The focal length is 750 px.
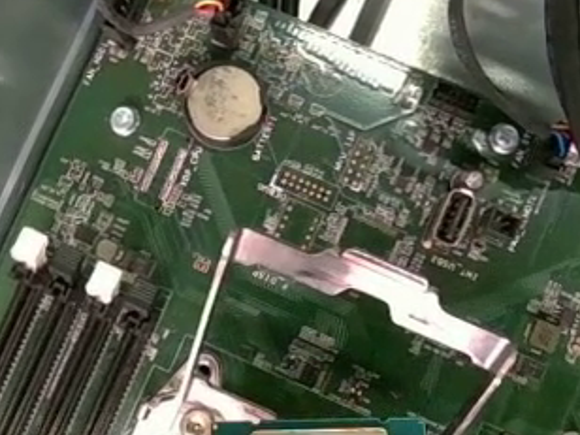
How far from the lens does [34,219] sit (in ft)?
0.651

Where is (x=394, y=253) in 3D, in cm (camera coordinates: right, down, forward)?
(2.7, 0.9, 19.6)

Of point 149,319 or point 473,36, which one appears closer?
point 149,319

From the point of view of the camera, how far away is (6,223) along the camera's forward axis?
0.198 m

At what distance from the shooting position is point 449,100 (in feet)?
0.646

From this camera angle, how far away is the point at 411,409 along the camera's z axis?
191 mm

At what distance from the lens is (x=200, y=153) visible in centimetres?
19.9

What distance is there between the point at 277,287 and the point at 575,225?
0.261ft

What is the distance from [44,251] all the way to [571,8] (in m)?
0.130

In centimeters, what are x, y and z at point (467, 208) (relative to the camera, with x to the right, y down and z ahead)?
(4.3, -0.2, 18.3)

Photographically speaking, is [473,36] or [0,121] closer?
[0,121]

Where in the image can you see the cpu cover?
(360,290)

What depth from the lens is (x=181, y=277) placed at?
196 mm

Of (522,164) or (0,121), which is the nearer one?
(0,121)

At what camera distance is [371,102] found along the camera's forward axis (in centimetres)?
20.0

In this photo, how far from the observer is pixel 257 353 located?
19.3 cm

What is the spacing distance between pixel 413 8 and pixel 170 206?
0.091 metres

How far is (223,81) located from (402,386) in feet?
0.302
